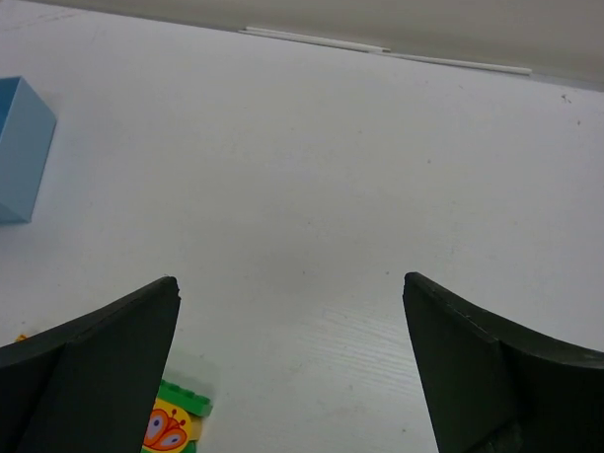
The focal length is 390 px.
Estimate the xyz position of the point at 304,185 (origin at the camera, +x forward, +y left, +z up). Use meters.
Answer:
(0.460, -0.003, 0.049)

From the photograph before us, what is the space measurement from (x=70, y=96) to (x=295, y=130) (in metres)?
0.333

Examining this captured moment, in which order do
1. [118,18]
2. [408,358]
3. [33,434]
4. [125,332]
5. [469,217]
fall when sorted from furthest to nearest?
[118,18], [469,217], [408,358], [125,332], [33,434]

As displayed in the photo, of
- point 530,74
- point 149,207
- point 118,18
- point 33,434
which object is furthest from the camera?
point 118,18

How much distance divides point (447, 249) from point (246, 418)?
0.261 m

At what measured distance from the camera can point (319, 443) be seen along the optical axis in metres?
0.334

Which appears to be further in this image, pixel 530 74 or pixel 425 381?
pixel 530 74

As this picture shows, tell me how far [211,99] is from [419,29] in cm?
30.4

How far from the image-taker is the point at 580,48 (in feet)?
1.619

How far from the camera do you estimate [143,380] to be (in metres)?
0.116

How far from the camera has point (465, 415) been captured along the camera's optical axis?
9.0 cm

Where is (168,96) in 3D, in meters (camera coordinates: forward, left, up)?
(0.543, 0.186, 0.181)

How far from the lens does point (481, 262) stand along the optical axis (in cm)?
40.3

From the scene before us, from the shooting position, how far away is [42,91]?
56.3 centimetres

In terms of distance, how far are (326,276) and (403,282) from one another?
7.9 cm

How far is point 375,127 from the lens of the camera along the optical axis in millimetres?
494

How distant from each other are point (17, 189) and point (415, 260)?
17.80 inches

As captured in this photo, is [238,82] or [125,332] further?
[238,82]

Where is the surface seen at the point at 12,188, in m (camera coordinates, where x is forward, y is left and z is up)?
(0.435, 0.325, 0.043)

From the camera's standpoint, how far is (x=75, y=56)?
23.45 inches

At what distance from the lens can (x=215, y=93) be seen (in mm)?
540

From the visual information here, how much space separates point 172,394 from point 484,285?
0.314 m

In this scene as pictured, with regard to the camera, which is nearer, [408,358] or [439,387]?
[439,387]
